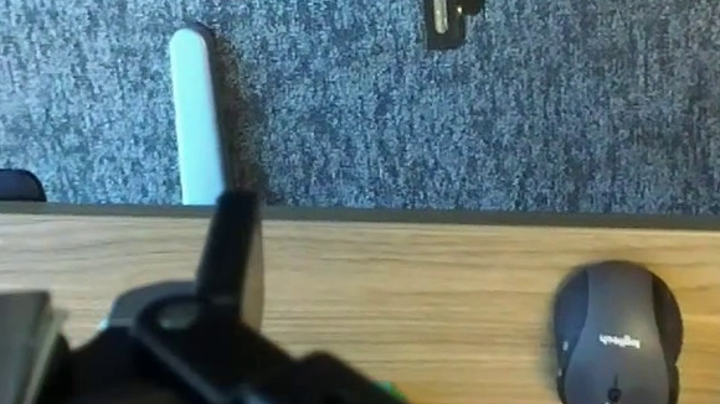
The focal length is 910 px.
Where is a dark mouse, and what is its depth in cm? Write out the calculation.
Pixel: (617, 311)
Edge pixels: (553, 340), (682, 340)
Span in pixels = 682 - 553 = 129 px
Physical span ≈ 6.7 cm
Distance = focal length · physical span / span in pixels = 910 · 6.7 / 129 = 47.3 cm
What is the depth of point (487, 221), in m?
0.537
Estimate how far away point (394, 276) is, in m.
0.552
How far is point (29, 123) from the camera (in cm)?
150.4
